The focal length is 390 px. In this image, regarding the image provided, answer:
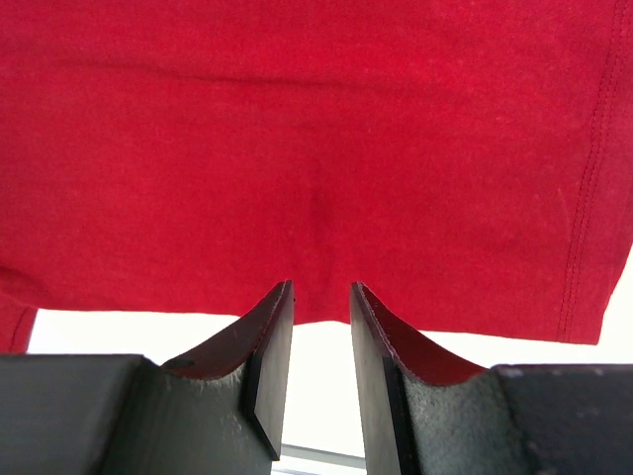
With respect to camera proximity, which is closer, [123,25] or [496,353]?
[123,25]

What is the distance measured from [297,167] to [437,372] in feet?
0.56

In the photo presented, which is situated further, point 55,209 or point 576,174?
point 55,209

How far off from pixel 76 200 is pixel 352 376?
8.44 inches

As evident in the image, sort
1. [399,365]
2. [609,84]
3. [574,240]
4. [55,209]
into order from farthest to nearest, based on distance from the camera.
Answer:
[55,209] → [574,240] → [609,84] → [399,365]

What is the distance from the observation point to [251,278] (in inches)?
9.79

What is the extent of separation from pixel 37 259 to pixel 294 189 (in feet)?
0.60

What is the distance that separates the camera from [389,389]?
0.07 m

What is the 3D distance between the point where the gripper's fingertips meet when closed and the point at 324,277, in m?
0.10

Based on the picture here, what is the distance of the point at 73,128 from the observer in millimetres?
226

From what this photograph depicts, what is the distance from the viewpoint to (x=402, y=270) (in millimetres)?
238

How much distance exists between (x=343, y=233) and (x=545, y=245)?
11.7cm

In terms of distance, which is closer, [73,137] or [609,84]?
[609,84]

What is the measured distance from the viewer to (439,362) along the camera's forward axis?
76 mm

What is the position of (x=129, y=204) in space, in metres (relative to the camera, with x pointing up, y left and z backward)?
(0.024, 0.121, -0.239)

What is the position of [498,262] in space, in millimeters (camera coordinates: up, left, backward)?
(-11, -104, -230)

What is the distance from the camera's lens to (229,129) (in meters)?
0.22

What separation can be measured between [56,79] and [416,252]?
229mm

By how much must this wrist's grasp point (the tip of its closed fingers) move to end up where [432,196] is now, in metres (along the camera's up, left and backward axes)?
(0.045, -0.063, -0.071)

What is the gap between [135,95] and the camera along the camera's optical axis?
216 mm

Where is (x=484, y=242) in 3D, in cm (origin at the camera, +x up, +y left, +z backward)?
(0.0, -9.3, -22.7)

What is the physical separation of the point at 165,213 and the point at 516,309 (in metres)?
0.23

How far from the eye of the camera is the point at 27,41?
8.28 inches

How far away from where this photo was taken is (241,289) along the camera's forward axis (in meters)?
0.25

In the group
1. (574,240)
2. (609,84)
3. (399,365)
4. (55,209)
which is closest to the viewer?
(399,365)

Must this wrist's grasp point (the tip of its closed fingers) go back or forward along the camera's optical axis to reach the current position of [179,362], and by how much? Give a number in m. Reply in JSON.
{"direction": "back", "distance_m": 0.076}

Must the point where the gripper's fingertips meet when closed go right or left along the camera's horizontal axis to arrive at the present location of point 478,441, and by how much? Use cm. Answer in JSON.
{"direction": "right", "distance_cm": 1.6}
